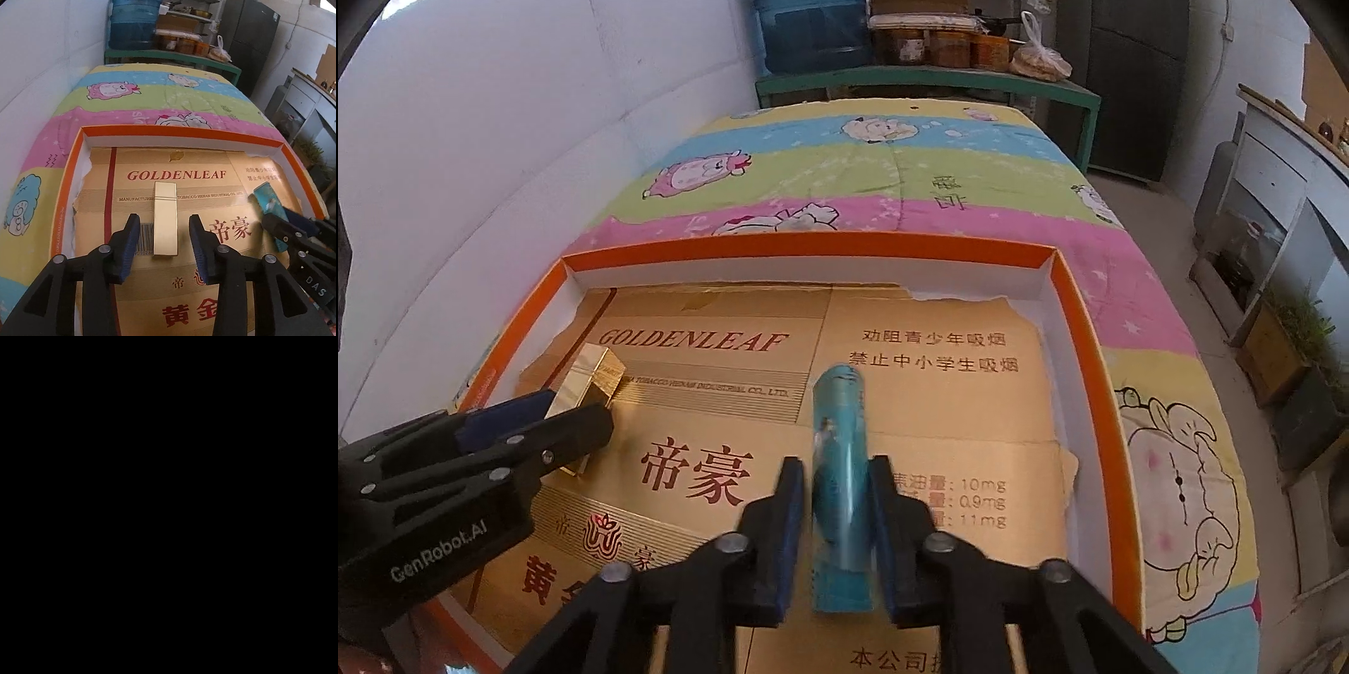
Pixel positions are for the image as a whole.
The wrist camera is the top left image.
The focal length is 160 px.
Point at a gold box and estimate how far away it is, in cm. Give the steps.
Position in the image: (165, 220)
Endpoints: (153, 218), (177, 218)
Size in the image = 177 - 153 = 24 px
Actual size ≈ 1.8 cm
Depth = focal length × actual size / size in the image = 160 × 1.8 / 24 = 12.0 cm
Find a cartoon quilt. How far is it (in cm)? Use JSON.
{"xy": [122, 103], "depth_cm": 25.7}
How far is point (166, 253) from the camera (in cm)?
10.2
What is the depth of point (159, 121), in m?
0.23
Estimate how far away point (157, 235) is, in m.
0.11
